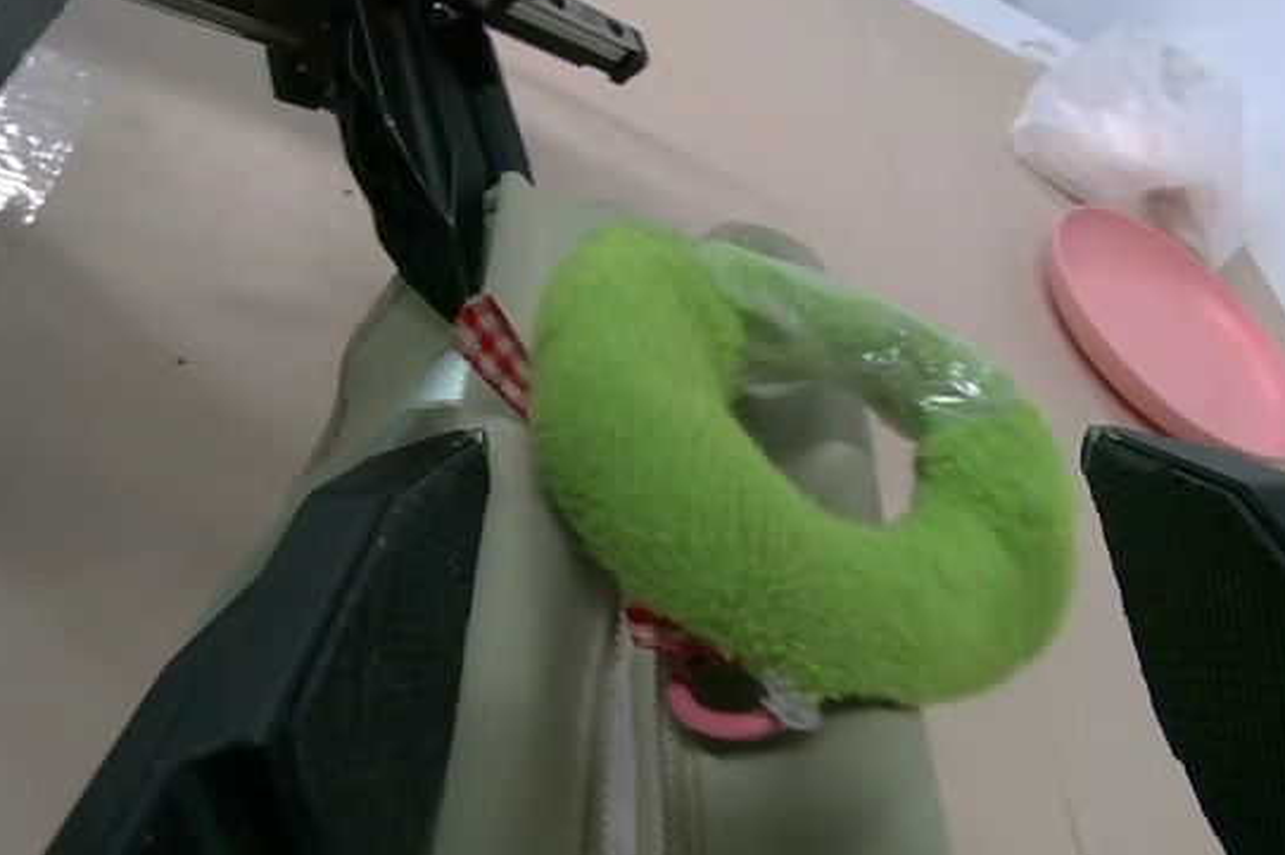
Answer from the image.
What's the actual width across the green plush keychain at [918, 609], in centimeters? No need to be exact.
7
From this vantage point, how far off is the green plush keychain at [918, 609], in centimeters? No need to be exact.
11
